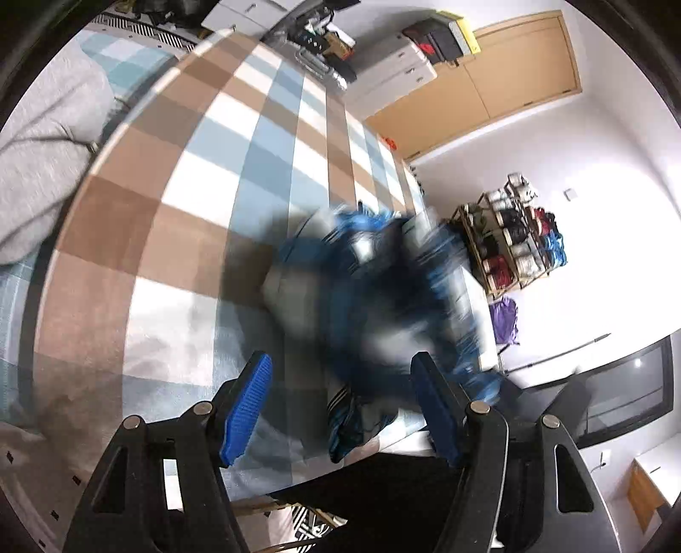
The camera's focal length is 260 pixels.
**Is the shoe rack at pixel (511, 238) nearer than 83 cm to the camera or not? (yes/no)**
no

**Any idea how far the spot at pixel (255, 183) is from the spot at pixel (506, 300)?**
roughly 166.6 cm

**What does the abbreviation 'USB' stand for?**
Universal Serial Bus

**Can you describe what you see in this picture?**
Through a wide-angle view, my black gripper with blue pads reaches over a checked cloth surface toward a blurry blue and white bundle of fabric, with a rack of shoes, a wooden door and white drawers in the room beyond.

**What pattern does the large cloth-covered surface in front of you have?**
It has a checked pattern of brown, white and blue-grey squares.

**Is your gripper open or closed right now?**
The gripper is open, with a wide gap between its two blue-padded fingers.

